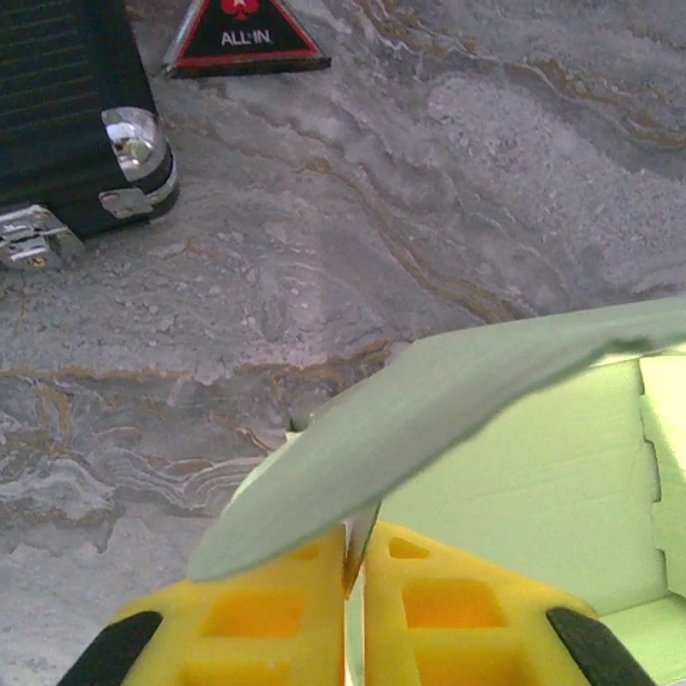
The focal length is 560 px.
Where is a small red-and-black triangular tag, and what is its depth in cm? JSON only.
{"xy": [247, 35], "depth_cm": 23.1}
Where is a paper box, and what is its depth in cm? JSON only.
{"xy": [536, 485], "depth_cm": 21.1}
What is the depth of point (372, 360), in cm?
22.7
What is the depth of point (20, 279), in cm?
21.3
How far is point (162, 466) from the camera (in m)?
0.211
